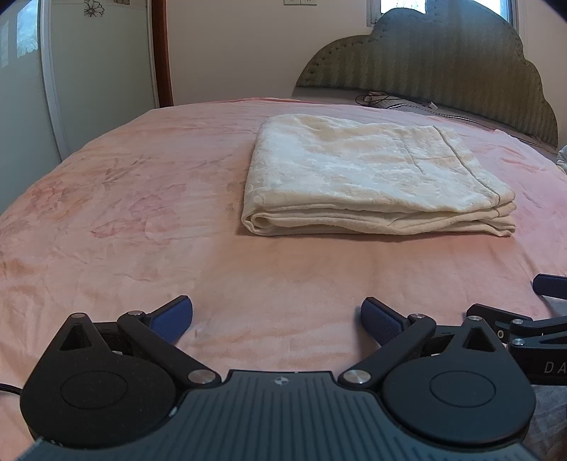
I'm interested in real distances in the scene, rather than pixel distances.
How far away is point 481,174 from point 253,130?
1.181ft

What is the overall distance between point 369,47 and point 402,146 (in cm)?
123.5

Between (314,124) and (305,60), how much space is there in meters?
1.206

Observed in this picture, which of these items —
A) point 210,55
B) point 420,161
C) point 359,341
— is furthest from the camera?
point 210,55

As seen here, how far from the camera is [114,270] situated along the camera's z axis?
16.9 cm

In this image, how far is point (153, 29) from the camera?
101.2 centimetres

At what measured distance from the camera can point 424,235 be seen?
0.198 metres

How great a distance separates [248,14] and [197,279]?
149.6cm

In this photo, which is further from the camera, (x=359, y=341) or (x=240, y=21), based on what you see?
(x=240, y=21)

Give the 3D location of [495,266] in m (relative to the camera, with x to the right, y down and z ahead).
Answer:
(0.182, 0.026, 0.167)

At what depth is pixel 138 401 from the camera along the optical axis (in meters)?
0.046

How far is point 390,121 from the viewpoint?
1.743 ft

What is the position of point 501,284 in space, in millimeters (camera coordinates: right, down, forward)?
(175, 39, 151)

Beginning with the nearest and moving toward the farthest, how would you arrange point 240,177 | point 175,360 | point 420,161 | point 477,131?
point 175,360 < point 420,161 < point 240,177 < point 477,131

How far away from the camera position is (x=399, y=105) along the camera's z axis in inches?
37.86

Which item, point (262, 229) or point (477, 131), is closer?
point (262, 229)

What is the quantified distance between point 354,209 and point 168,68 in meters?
1.556

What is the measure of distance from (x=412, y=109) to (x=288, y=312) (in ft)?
3.743

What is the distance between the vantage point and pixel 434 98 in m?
1.144

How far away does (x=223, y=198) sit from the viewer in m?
0.242

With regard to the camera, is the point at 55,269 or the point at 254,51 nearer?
the point at 55,269

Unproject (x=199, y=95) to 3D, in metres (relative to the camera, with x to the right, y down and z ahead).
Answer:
(-0.470, -0.821, 1.333)

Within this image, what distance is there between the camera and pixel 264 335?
135mm
